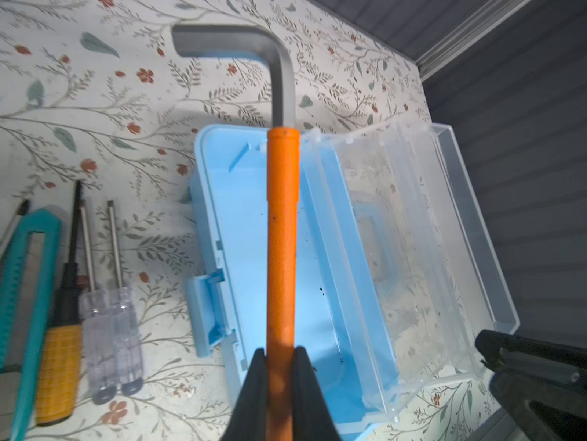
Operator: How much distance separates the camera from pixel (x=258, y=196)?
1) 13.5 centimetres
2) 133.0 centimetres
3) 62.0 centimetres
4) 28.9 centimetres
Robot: 4) 28.9 centimetres
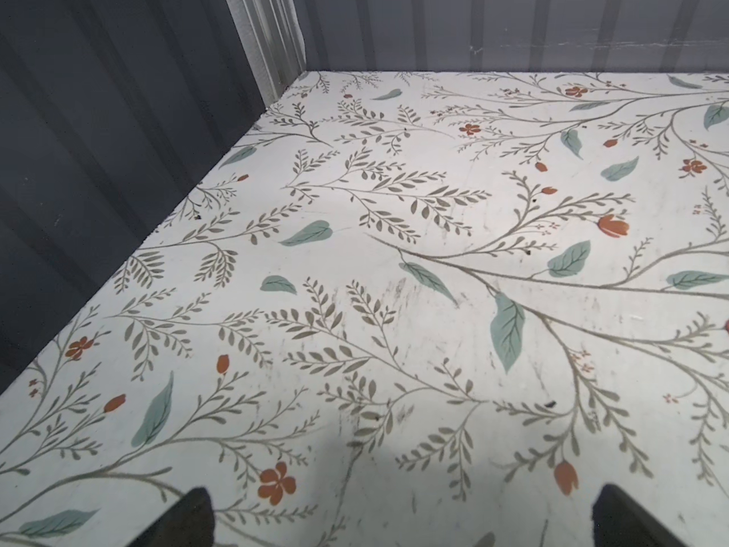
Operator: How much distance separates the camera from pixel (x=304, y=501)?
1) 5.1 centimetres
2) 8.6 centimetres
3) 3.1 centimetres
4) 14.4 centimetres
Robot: 4) 14.4 centimetres
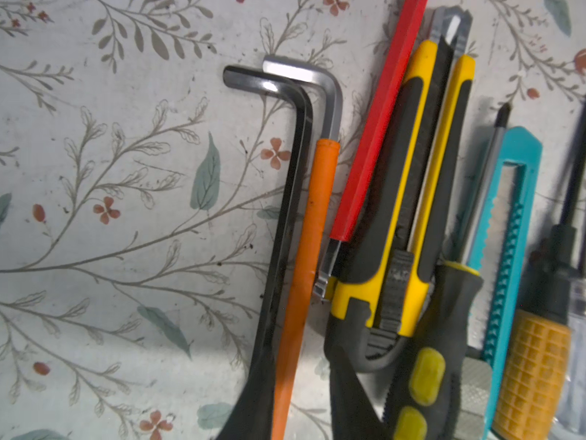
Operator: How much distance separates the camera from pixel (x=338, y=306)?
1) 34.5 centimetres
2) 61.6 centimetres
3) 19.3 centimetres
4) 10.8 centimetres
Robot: 4) 10.8 centimetres
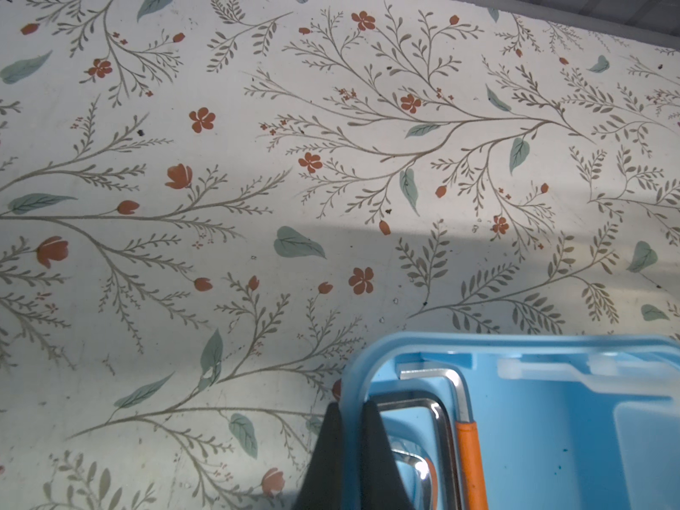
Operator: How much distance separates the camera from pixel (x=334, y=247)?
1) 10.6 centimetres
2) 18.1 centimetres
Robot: 2) 18.1 centimetres
